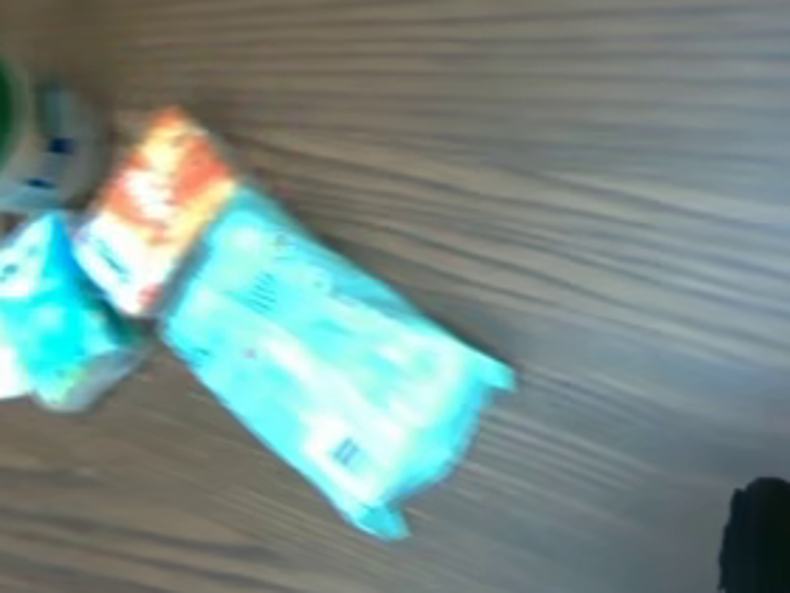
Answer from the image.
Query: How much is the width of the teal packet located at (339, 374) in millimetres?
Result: 75mm
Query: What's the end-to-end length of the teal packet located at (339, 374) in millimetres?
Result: 118mm
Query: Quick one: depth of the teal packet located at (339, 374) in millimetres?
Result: 333mm
